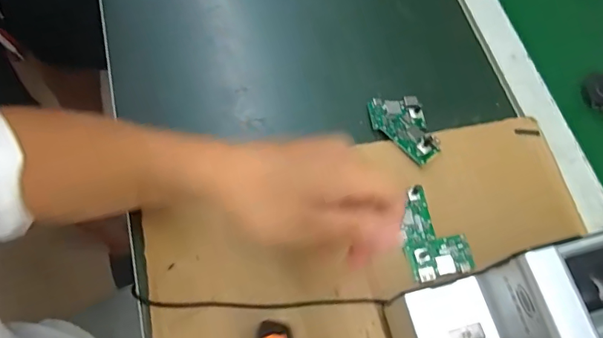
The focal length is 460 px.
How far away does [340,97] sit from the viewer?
1.532 feet

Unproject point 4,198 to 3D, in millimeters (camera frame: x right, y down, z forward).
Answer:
(-205, 21, 315)

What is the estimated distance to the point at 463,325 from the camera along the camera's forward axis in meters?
0.306

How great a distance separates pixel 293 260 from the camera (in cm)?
38.2

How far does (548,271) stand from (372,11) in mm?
349

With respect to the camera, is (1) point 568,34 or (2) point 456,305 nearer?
(2) point 456,305

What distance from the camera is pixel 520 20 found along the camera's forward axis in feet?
2.364

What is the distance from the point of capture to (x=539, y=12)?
2.284ft

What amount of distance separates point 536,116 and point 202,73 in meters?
0.344

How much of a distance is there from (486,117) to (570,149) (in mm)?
85

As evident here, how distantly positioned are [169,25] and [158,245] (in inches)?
9.84

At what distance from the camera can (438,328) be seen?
307 millimetres

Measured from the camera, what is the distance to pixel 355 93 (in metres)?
0.472

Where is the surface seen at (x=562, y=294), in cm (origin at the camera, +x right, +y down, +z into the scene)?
(14.3, 6.9, 25.3)

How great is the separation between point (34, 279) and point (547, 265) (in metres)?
1.001

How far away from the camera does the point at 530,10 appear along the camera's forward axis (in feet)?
2.315

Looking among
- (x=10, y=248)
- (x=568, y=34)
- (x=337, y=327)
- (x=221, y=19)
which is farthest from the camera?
(x=10, y=248)

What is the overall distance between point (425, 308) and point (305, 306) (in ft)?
0.349

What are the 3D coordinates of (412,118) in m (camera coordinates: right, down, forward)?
(0.110, -0.050, 0.456)

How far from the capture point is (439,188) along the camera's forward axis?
0.430m

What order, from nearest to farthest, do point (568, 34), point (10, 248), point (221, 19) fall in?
1. point (221, 19)
2. point (568, 34)
3. point (10, 248)

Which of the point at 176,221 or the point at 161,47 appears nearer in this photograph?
the point at 176,221

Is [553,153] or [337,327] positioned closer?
[337,327]
